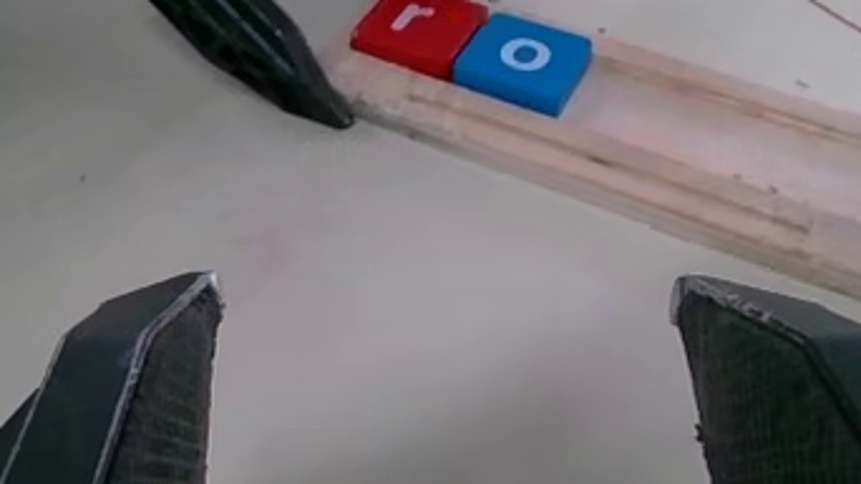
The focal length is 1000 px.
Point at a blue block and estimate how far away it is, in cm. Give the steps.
Location: (527, 64)
Opposite edges: (468, 43), (580, 80)
Span in the image = sqrt((580 - 468)^2 + (80 - 43)^2) = 118 px
True span: about 3.4 cm
Depth = focal length * true span / span in the image = 1000 * 3.4 / 118 = 28.8 cm
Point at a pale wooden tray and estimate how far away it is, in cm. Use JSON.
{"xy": [806, 190], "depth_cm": 25.4}
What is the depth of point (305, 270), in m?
0.238
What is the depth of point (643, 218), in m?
0.248
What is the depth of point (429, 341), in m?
0.222
